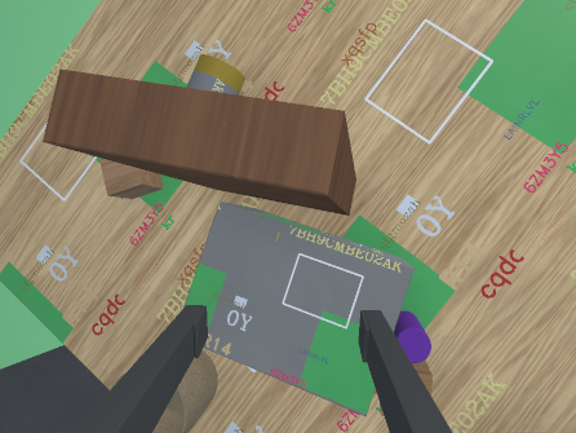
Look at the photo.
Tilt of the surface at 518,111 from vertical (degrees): 90
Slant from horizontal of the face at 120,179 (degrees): 0
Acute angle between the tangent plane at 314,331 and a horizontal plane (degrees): 0
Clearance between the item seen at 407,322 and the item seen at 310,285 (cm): 0.8
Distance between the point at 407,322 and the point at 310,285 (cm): 8.5
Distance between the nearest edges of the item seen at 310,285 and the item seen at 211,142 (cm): 1.0
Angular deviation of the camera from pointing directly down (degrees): 13
